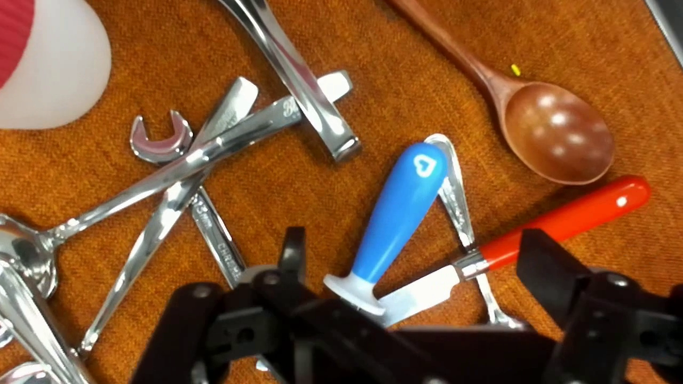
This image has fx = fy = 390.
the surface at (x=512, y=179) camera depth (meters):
0.216
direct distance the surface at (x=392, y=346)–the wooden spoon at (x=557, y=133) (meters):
0.171
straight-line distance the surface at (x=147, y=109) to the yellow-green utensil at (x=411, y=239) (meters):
No yellow-green utensil in this image.
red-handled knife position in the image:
(x=565, y=224)
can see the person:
No.
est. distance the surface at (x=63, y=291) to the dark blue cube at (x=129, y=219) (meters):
Not in the image.
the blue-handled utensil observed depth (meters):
0.197
